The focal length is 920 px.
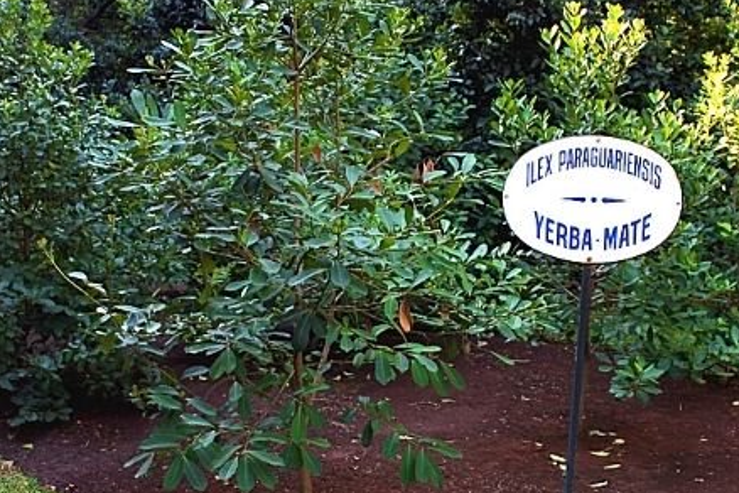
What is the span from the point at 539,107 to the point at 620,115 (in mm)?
1733

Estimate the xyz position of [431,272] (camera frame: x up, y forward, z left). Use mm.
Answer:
(-75, 2616, -176)

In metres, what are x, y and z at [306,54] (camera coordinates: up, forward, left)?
(0.63, 2.98, 0.21)

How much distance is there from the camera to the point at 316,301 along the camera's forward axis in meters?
2.79

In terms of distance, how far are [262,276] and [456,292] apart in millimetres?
684

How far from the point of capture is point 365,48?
10.3 feet

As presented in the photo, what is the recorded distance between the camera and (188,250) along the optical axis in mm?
3410

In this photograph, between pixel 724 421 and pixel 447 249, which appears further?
pixel 724 421

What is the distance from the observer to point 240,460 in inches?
102

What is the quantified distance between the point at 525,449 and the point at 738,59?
2.38 meters

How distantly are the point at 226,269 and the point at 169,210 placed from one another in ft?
1.49

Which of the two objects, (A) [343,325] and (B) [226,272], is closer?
(A) [343,325]

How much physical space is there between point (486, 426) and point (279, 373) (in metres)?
1.92

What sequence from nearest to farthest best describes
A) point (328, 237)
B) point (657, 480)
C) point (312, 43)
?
point (328, 237)
point (312, 43)
point (657, 480)

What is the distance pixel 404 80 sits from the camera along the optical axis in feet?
10.7

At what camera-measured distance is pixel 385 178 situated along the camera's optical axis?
3.10 m

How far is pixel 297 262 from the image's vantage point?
268 centimetres

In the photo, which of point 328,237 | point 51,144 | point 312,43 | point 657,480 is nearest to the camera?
point 328,237

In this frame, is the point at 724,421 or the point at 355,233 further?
the point at 724,421

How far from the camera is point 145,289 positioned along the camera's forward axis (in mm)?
4816

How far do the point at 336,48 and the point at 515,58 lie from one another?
314 cm

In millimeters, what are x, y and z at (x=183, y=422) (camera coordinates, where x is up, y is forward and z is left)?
(-522, 2745, 551)

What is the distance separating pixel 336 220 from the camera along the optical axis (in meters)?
2.51
